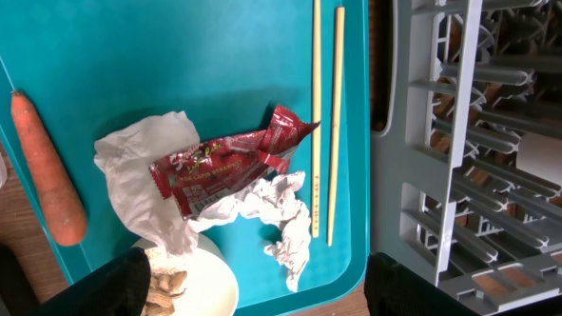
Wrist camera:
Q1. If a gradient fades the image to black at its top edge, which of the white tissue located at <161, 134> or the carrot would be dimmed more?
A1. the white tissue

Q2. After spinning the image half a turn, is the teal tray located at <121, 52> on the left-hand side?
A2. no

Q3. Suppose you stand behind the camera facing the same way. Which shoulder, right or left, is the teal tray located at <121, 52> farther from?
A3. right

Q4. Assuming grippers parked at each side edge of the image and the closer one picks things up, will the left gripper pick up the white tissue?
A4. yes

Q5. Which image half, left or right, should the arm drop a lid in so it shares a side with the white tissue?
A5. left

